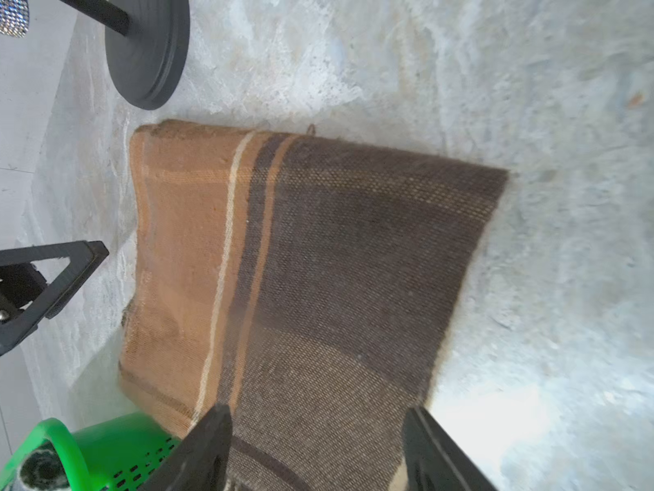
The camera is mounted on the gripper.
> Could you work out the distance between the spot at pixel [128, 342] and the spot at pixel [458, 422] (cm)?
I get 29.5 centimetres.
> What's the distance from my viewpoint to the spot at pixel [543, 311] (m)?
Estimated at 0.128 metres.
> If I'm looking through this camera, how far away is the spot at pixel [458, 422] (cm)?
14.9 centimetres or so.
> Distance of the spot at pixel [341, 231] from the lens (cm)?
Around 15.3 centimetres.
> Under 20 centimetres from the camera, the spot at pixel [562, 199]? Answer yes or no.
Yes
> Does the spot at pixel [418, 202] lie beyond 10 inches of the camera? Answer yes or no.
No
